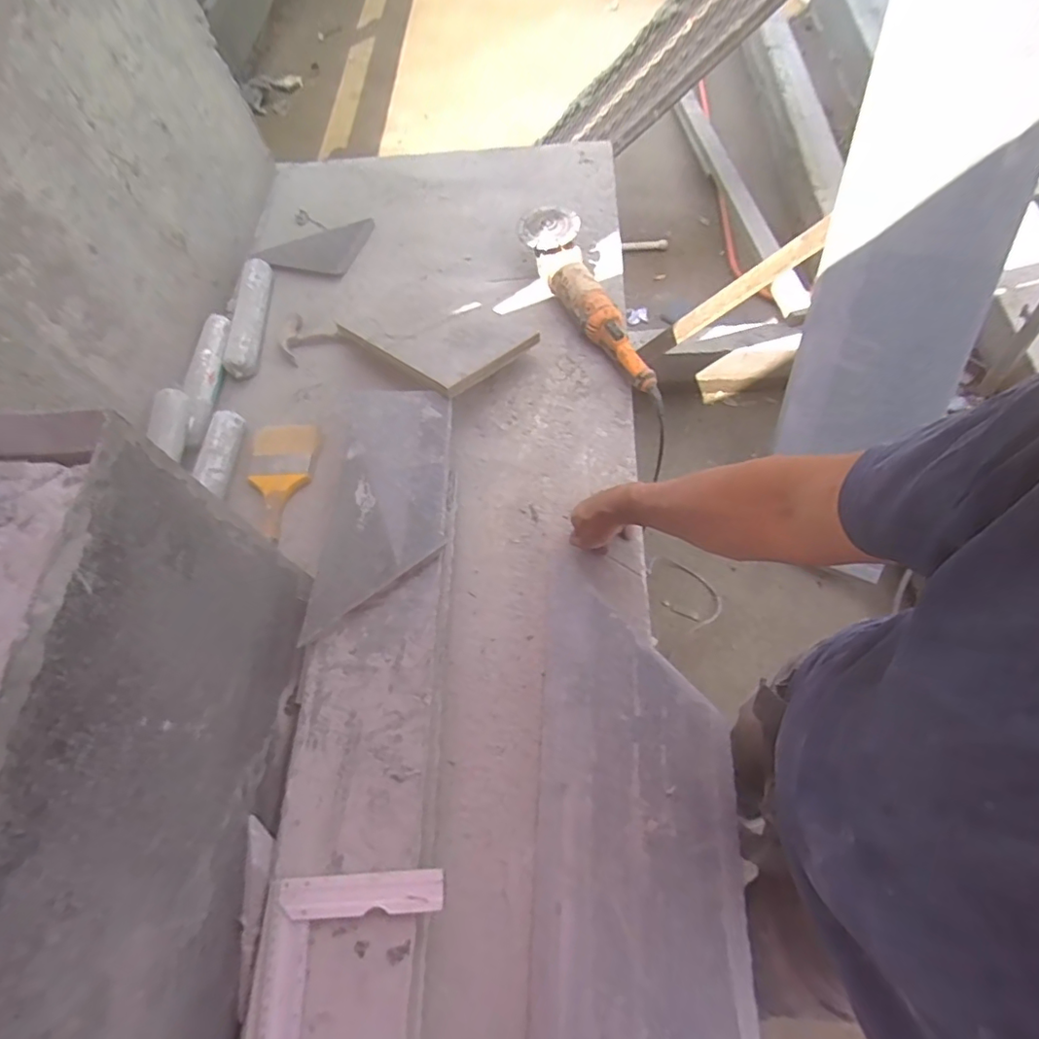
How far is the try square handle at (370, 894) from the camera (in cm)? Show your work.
Opposite edges: (277, 901), (444, 889)
True size ≈ 16.0 cm
Apparent size = √((444 − 277)² + (901 − 889)²) = 167 px
Focal length ≈ 560 px
Distance = focal length × true size ÷ apparent size = 560 × 16.0 ÷ 167 = 53.7 cm
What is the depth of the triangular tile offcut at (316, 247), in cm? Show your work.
Opposite edges: (258, 257), (374, 227)
True size ≈ 23.2 cm
Apparent size = √((374 − 258)² + (257 − 227)²) = 120 px
Distance = focal length × true size ÷ apparent size = 560 × 23.2 ÷ 120 = 108.3 cm
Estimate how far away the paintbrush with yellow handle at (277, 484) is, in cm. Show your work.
Opposite edges: (303, 425), (273, 542)
True size ≈ 18.1 cm
Apparent size = √((303 − 273)² + (542 − 425)²) = 121 px
Distance = focal length × true size ÷ apparent size = 560 × 18.1 ÷ 121 = 83.8 cm
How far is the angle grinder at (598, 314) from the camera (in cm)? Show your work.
Opposite edges: (551, 207), (641, 391)
True size ≈ 33.8 cm
Apparent size = √((641 − 551)² + (391 − 207)²) = 205 px
Distance = focal length × true size ÷ apparent size = 560 × 33.8 ÷ 205 = 92.3 cm
